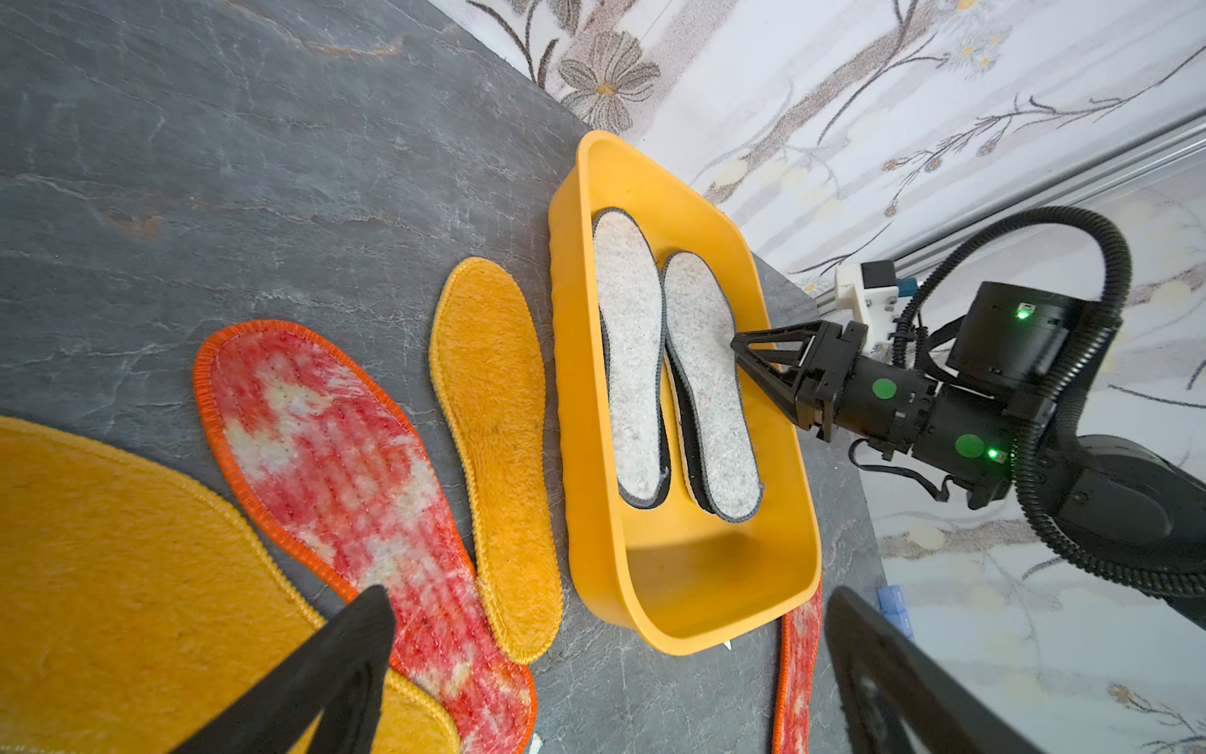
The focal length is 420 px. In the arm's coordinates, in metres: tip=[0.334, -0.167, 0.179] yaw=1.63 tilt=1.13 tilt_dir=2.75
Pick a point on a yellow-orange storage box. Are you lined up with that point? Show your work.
Yellow-orange storage box: at (692, 587)
Spot straight below the gripper: (386, 610)
Offset right in the picture ~ 0.221 m
Offset up in the picture ~ 0.015 m
Picture right, in the arm's axes = (cos(yaw), sin(yaw)) = (cos(1.63), sin(1.63)) = (-0.059, 0.998)
Picture up, in the arm's axes = (-sin(yaw), cos(yaw)) = (-0.998, -0.059)
Move = offset right * picture right + offset up * picture up = 0.221 * (-0.059, 0.998) + 0.015 * (-0.998, -0.059) = (-0.028, 0.220) m
Target = tip + move = (0.334, -0.167) + (-0.028, 0.220) = (0.306, 0.053) m
Distance to move = sqrt((-0.028)**2 + 0.220**2) = 0.222 m
Lined up (within 0.02 m)? 0.222 >= 0.02, so no
